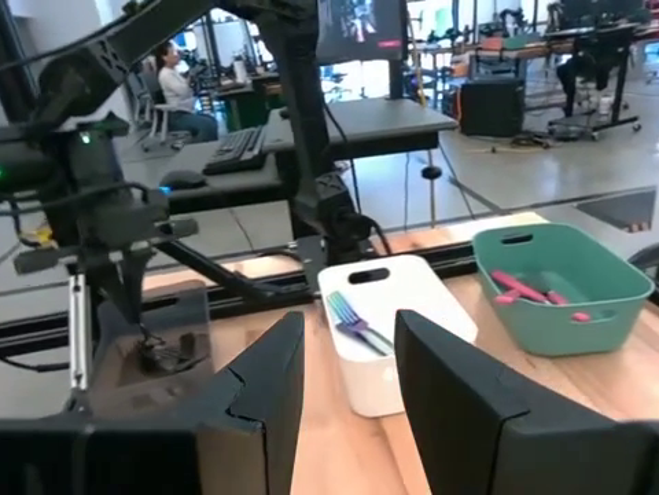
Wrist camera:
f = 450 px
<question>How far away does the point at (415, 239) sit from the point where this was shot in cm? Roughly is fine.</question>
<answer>~83cm</answer>
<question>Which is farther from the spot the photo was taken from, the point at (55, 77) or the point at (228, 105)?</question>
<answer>the point at (228, 105)</answer>
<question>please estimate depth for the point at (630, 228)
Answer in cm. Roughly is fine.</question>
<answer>~257cm</answer>
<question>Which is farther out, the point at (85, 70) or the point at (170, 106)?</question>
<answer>the point at (170, 106)</answer>
